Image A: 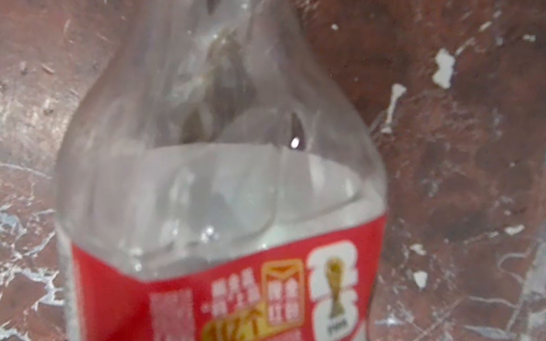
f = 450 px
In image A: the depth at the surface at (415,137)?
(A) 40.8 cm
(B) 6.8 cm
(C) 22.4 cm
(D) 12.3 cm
(D)
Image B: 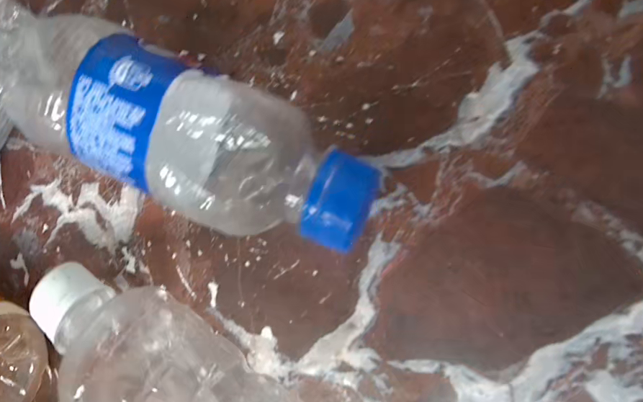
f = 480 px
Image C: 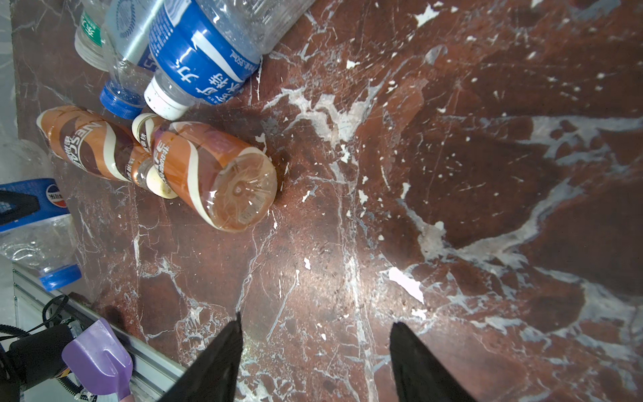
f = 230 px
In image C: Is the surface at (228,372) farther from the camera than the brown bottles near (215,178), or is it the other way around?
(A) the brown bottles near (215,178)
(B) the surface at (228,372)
(A)
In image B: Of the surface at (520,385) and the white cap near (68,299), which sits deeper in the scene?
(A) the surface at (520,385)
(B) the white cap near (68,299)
(A)
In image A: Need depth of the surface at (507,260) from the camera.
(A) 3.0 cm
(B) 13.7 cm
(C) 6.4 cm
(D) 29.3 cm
(B)
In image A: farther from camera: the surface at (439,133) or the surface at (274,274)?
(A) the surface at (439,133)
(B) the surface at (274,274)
(A)
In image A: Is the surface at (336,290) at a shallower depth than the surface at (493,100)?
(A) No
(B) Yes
(B)
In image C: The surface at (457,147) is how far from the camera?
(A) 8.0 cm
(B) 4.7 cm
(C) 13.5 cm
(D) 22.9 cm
(C)
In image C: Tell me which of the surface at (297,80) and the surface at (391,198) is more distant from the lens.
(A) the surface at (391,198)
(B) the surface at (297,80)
(B)
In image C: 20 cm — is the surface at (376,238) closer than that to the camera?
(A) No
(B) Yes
(B)
